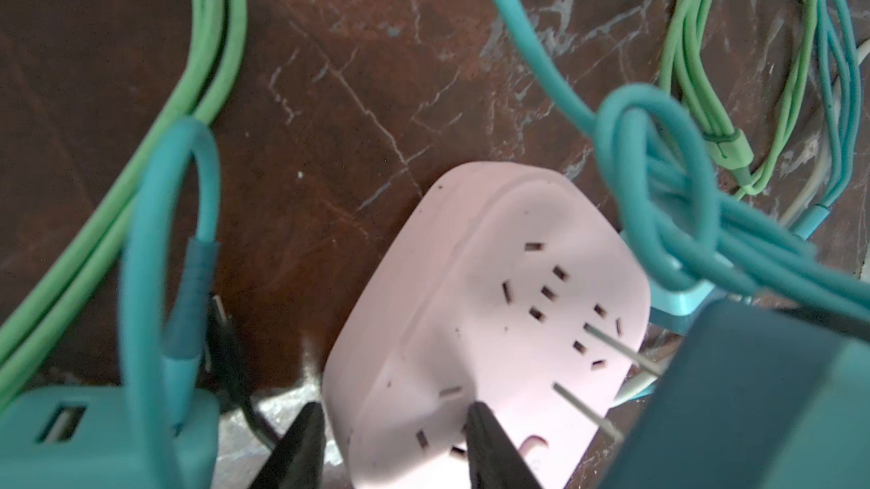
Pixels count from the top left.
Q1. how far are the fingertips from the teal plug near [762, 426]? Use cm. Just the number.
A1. 7.4

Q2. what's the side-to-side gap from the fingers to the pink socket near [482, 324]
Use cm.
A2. right: 2.4

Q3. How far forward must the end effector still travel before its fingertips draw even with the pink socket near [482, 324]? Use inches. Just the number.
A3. 0.3

